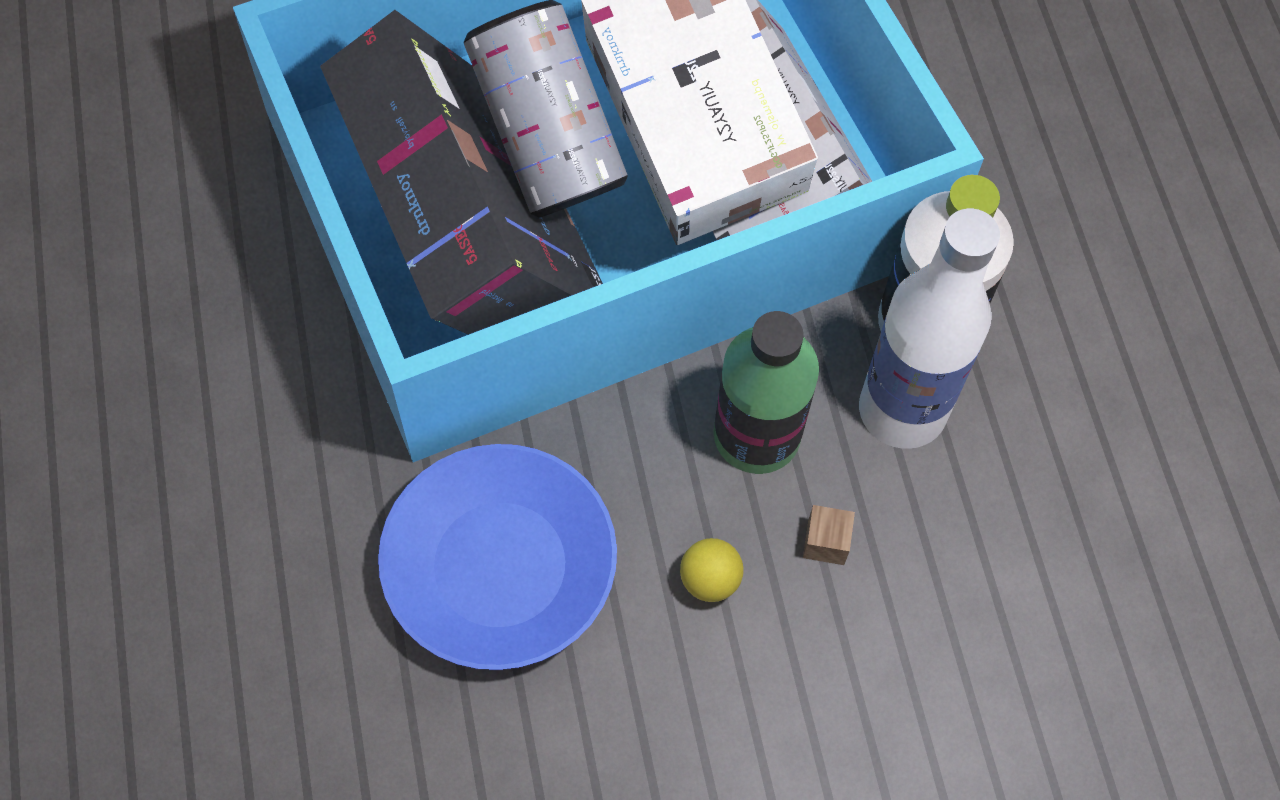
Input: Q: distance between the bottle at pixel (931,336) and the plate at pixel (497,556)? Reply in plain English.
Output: About 309 millimetres, straight-line.
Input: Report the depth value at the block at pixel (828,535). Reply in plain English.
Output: Roughly 1047 millimetres.
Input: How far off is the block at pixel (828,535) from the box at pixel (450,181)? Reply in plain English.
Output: Around 322 millimetres.
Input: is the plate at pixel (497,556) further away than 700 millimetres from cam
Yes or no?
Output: yes
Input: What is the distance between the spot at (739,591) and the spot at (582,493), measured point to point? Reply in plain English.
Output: Estimated: 118 millimetres.
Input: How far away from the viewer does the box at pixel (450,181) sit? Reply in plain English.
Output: 1003 millimetres.
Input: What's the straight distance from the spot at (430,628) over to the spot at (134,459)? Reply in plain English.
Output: Around 234 millimetres.
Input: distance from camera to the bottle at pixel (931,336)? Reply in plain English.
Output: Roughly 968 millimetres.
